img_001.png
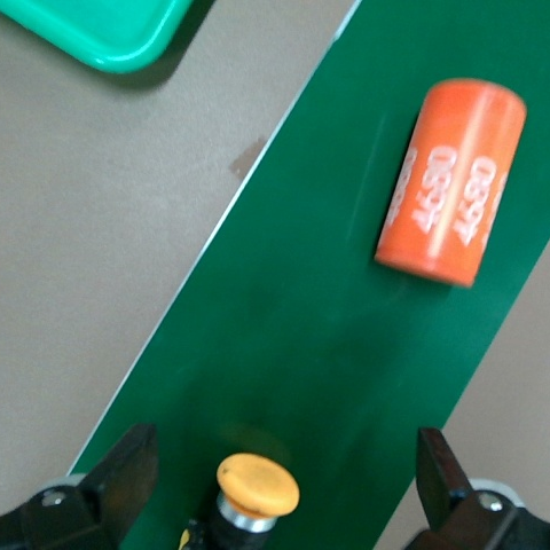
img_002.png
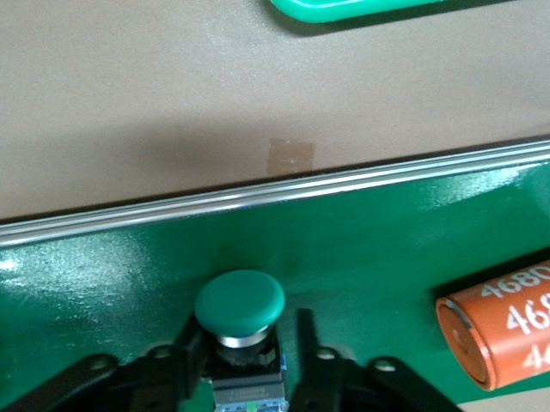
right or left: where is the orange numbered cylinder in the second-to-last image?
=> right
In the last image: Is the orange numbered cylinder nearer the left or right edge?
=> right
